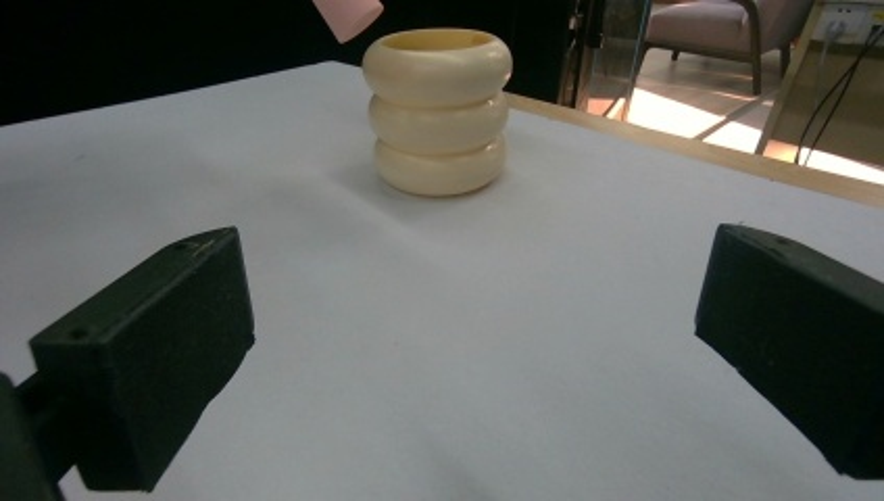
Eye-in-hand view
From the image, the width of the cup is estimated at 9.6 cm.
